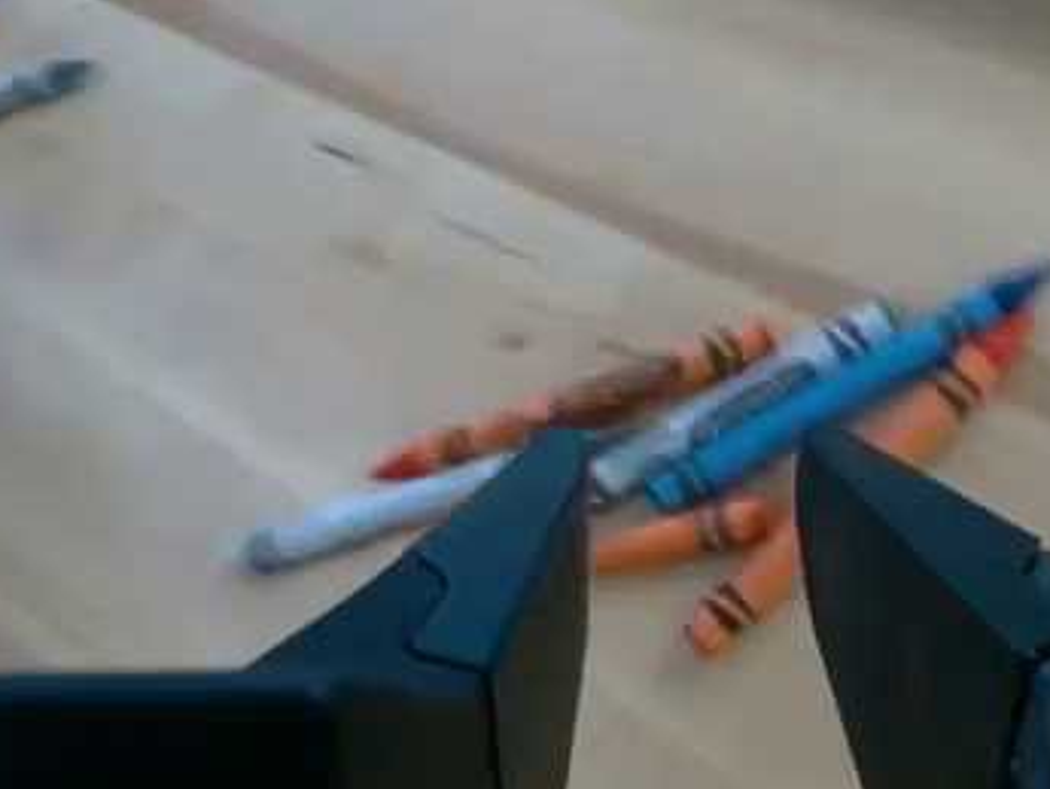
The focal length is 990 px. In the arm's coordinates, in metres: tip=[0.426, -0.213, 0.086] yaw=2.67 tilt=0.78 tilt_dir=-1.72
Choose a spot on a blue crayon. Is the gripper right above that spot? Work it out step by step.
Blue crayon: at (728, 458)
Spot straight below the gripper: (810, 558)
Gap right in the picture ≈ -0.014 m
Gap up in the picture ≈ 0.019 m
Picture right, in the arm's axes = (cos(yaw), sin(yaw)) = (cos(2.67), sin(2.67)) = (-0.891, 0.454)
Picture up, in the arm's axes = (-sin(yaw), cos(yaw)) = (-0.454, -0.891)
Move = gap right × picture right + gap up × picture up = -0.014 × (-0.891, 0.454) + 0.019 × (-0.454, -0.891) = (0.004, -0.023) m
New position = tip + move = (0.426, -0.213) + (0.004, -0.023) = (0.430, -0.236) m
Distance to move = √(0.004² + (-0.023)²) = 0.023 m
Lined up (within 0.02 m)? 0.023 ≥ 0.02, so no
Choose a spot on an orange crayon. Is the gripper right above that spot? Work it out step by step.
Orange crayon: at (652, 382)
Spot straight below the gripper: (810, 558)
Gap right in the picture ≈ -0.030 m
Gap up in the picture ≈ 0.036 m
Picture right, in the arm's axes = (cos(yaw), sin(yaw)) = (cos(2.67), sin(2.67)) = (-0.891, 0.454)
Picture up, in the arm's axes = (-sin(yaw), cos(yaw)) = (-0.454, -0.891)
Move = gap right × picture right + gap up × picture up = -0.030 × (-0.891, 0.454) + 0.036 × (-0.454, -0.891) = (0.010, -0.046) m
New position = tip + move = (0.426, -0.213) + (0.010, -0.046) = (0.436, -0.259) m
Distance to move = √(0.010² + (-0.046)²) = 0.047 m
Lined up (within 0.02 m)? 0.047 ≥ 0.02, so no
